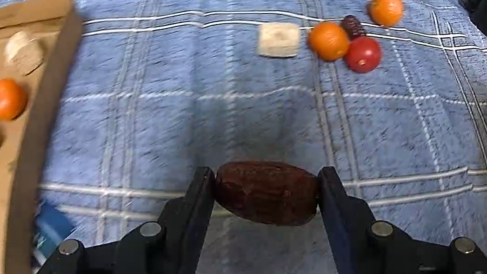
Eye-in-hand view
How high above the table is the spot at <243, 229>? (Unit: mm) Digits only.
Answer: 0
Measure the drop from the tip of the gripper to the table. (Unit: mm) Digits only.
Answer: 42
